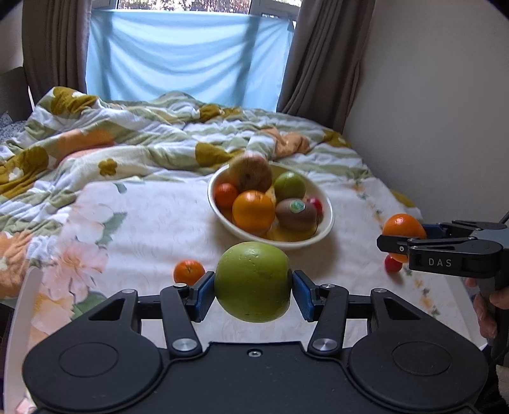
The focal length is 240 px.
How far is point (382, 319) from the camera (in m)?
0.072
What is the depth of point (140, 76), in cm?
114.7
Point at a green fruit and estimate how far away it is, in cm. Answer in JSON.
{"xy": [253, 278], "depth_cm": 12.0}
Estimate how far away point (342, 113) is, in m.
1.319
